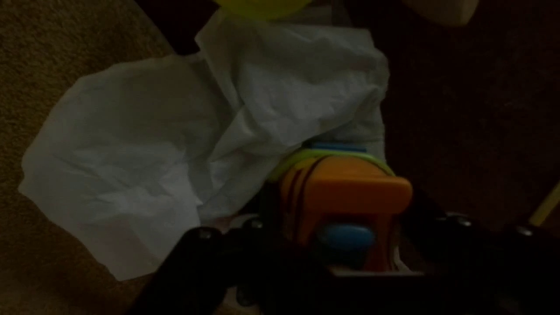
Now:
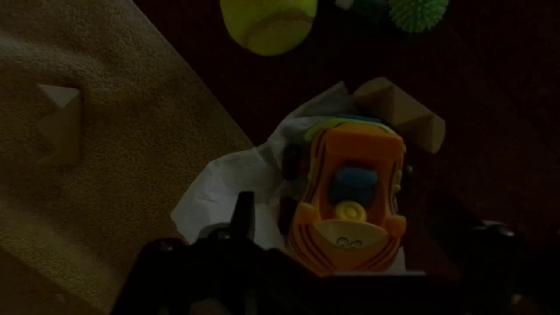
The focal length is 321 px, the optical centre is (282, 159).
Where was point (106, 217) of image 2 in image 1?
out of view
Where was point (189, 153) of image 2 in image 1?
[63, 60]
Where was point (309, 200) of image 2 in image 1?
moved
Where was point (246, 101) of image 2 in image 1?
out of view
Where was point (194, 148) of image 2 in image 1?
[70, 50]
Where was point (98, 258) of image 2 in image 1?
out of view
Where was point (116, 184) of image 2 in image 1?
out of view
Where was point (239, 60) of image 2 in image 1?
out of view
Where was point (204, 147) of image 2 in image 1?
[89, 47]
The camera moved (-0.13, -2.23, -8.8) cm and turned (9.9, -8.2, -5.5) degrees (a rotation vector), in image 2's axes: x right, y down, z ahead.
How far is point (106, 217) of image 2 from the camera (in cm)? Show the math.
Same point in image 1: out of view, so can't triangulate
Depth ≈ 27.6 cm
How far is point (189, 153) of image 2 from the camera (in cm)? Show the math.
Same point in image 1: (63, 60)
Lens distortion: small
Without the rotation = (63, 60) rotated by (-9.9, 8.2, 5.5) degrees = (138, 108)
Shift in x = 138 - 189 = -51 px
Pixels from centre = 138 - 282 = -144 px
Depth = (focal length · move right - pixels from centre · move ahead) / shift = (321 · (-0.13) - (-144) · (-8.8)) / (-51) = (-41.73 - 1267.2) / (-51) = -1308.93 / (-51) = 25.7 cm
